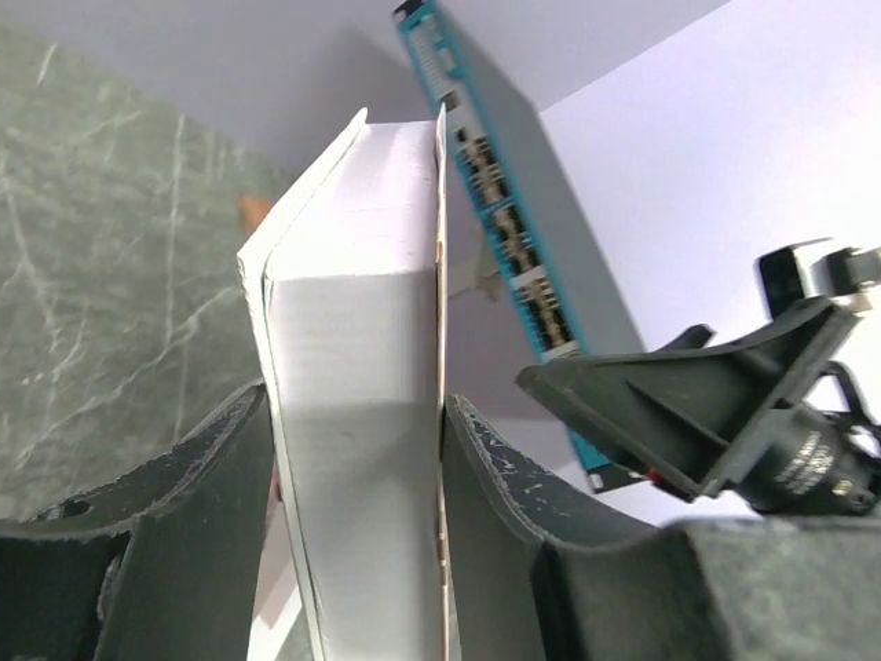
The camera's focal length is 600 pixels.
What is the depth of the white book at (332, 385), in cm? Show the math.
True size: about 4.0 cm
Edge pixels: (267, 385), (443, 385)
Size in the image = 443 - 267 = 176 px
Distance = focal length * true size / size in the image = 600 * 4.0 / 176 = 13.6 cm
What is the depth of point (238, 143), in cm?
75.4
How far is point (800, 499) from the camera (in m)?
0.279
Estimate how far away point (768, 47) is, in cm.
72.4
